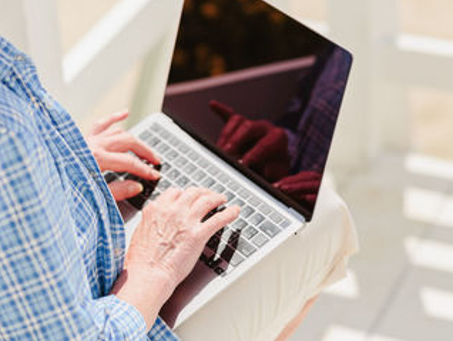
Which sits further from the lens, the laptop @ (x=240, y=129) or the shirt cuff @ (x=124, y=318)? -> laptop
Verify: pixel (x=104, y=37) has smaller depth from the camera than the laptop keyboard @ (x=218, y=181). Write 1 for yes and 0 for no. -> 0
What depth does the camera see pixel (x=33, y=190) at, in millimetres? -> 1145
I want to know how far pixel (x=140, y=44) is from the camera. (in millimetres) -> 1972
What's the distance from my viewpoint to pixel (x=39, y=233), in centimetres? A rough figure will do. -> 115
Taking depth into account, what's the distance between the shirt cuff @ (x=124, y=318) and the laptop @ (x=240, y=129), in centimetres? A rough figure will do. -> 34
